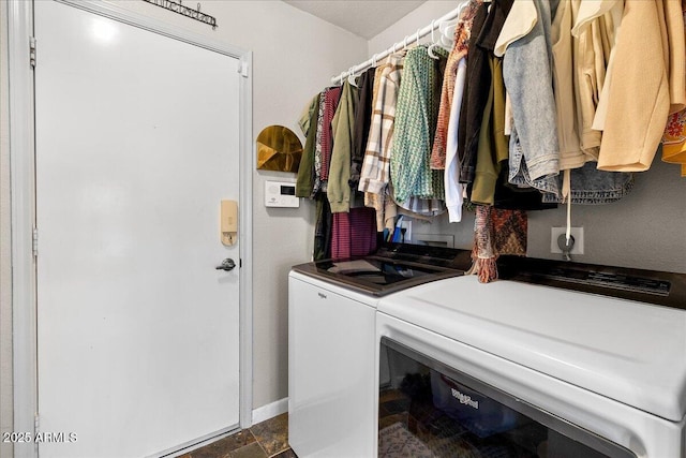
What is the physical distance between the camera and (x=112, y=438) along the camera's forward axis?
1397 millimetres

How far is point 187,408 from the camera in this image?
62.7 inches

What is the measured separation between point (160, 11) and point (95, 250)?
1.20 m

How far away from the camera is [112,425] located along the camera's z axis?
1.40m

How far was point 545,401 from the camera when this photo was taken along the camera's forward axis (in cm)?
59

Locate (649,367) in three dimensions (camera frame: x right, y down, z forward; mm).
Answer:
(520, 235, 505)

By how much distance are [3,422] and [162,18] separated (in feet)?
6.24

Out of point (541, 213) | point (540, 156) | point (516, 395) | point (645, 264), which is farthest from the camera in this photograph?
point (541, 213)

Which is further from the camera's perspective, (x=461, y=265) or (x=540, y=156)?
(x=461, y=265)

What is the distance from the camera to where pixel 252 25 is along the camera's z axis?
1.74 meters

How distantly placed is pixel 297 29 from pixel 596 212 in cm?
192

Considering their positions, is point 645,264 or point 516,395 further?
point 645,264

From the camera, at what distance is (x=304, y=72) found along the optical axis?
196 cm

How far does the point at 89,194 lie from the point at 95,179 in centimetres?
7

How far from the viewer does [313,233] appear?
2018 mm

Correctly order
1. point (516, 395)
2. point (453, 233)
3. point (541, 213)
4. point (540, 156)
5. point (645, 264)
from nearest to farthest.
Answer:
point (516, 395)
point (540, 156)
point (645, 264)
point (541, 213)
point (453, 233)

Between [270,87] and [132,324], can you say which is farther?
[270,87]

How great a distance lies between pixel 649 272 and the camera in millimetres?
959

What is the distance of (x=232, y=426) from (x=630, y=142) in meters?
2.13

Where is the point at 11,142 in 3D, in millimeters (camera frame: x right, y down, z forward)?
(-1319, -345, 1184)

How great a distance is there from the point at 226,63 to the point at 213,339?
1541 mm

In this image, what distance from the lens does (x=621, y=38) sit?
0.68 meters

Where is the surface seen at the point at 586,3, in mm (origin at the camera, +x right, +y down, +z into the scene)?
(571, -527, 697)
